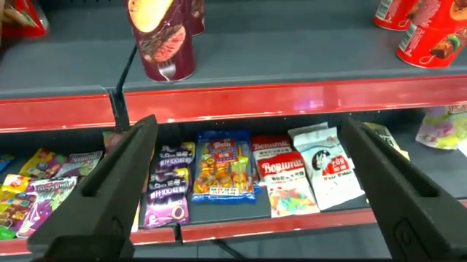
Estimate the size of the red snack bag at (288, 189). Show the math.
Real size: about 16.5 cm
Edges: (280, 154), (295, 214)
Size in pixels = sqrt((295 - 280)^2 + (214 - 154)^2) = 62 px
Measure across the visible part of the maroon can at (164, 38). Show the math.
Real size: about 5.9 cm
Edges: (136, 42), (191, 35)
Size in pixels = sqrt((191 - 136)^2 + (42 - 35)^2) = 55 px
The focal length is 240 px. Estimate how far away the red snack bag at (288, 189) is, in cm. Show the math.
Distance from the camera = focal length * real size / size in pixels = 240 * 16.5 / 62 = 63.9 cm
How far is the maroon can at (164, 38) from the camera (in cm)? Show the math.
Distance from the camera = focal length * real size / size in pixels = 240 * 5.9 / 55 = 25.7 cm
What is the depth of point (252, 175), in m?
0.666
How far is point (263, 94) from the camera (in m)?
0.293
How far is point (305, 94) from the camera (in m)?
0.297
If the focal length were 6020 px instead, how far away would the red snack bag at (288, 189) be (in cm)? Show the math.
Distance from the camera = focal length * real size / size in pixels = 6020 * 16.5 / 62 = 1602.1 cm
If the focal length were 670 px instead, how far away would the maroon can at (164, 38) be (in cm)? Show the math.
Distance from the camera = focal length * real size / size in pixels = 670 * 5.9 / 55 = 71.9 cm
